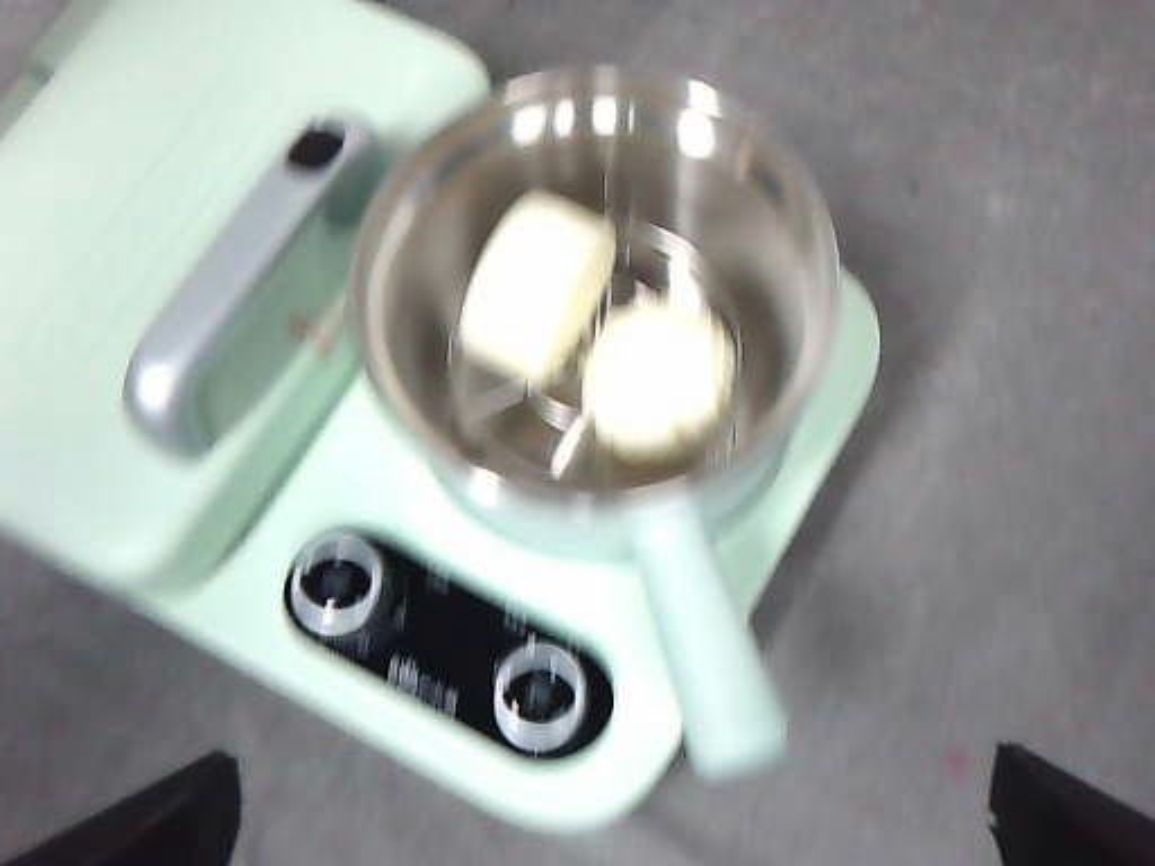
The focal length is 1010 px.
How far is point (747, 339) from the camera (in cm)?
35.6
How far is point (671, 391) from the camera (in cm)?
33.6
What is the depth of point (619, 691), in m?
0.375
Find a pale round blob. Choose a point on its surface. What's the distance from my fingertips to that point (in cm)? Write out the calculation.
Where the fingertips would meet: at (621, 781), depth ≈ 12.3 cm
Pale round blob: at (664, 361), depth ≈ 33.8 cm
Forward = object depth - fingertip depth = 33.8 - 12.3 = 21.5 cm
Right of the fingertips ≈ 1.6 cm
Down from the fingertips ≈ -8.8 cm
Distance = sqrt(forward^2 + right^2 + down^2) = sqrt(21.5^2 + 1.6^2 + (-8.8)^2) = 23.3 cm
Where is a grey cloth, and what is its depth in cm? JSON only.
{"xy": [1054, 553], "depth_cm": 44.1}
